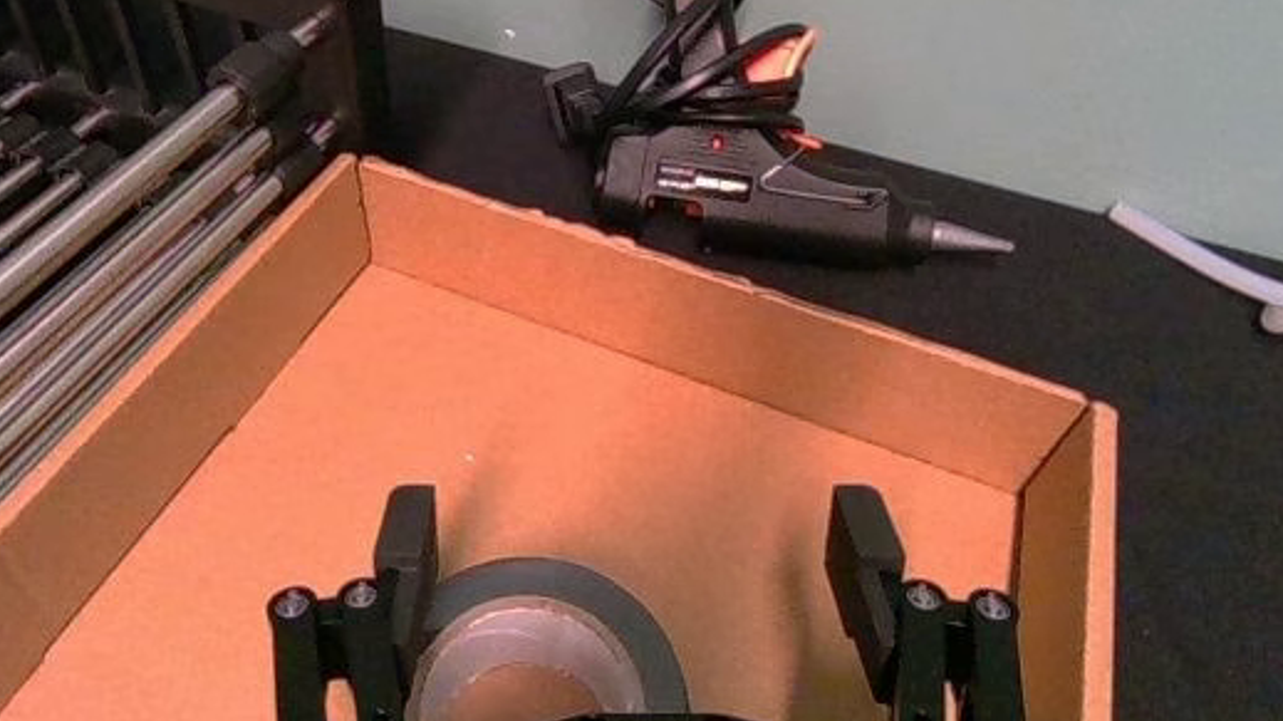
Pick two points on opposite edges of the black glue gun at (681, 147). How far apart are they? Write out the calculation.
Real size ≈ 8.1 cm
Opposite edges: (598, 211), (811, 51)
Size in the image = √((811 − 598)² + (211 − 51)²) = 266 px
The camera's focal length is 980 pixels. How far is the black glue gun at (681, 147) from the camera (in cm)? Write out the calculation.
Distance from the camera = focal length × real size / size in the image = 980 × 8.1 / 266 = 29.8 cm
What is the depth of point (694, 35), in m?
0.288
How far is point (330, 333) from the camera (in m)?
0.270
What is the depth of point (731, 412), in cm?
25.8
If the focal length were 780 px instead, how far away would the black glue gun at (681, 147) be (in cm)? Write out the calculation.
Distance from the camera = focal length × real size / size in the image = 780 × 8.1 / 266 = 23.8 cm
